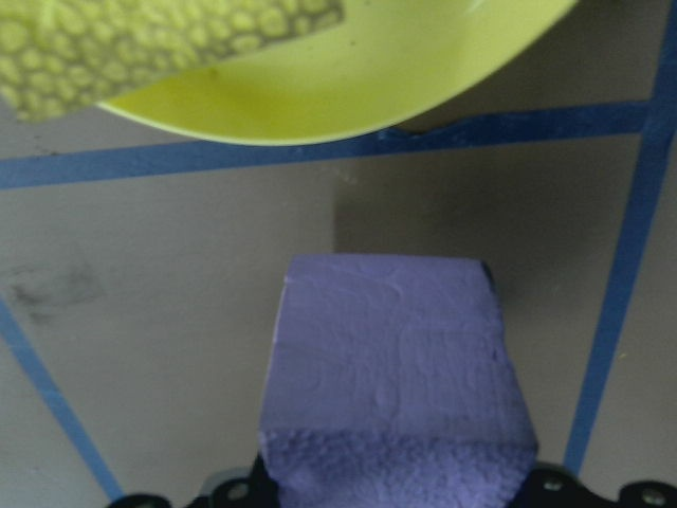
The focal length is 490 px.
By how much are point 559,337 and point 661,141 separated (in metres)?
0.08

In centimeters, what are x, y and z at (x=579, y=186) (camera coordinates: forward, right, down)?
(15.7, 7.6, -2.1)

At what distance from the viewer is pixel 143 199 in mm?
161

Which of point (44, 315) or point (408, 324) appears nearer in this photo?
point (408, 324)

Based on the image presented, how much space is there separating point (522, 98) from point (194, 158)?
100 millimetres

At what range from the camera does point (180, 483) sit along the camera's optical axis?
25.5 centimetres

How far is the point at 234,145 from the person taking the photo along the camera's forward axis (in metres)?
0.15

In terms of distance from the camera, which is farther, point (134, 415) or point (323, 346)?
point (134, 415)

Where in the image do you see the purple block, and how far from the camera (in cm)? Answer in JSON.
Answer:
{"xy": [397, 370], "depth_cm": 10.6}

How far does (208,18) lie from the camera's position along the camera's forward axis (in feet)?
0.24

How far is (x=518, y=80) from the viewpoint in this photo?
13.8 cm

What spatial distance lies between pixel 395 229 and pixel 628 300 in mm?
94

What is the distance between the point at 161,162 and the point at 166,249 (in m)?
0.03

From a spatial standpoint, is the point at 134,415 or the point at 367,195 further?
the point at 134,415

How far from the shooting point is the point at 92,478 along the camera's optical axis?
0.25 meters

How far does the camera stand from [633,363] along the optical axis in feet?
0.66

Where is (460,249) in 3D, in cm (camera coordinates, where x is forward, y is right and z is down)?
(17.1, 4.1, -0.1)

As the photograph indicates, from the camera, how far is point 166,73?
0.08 metres
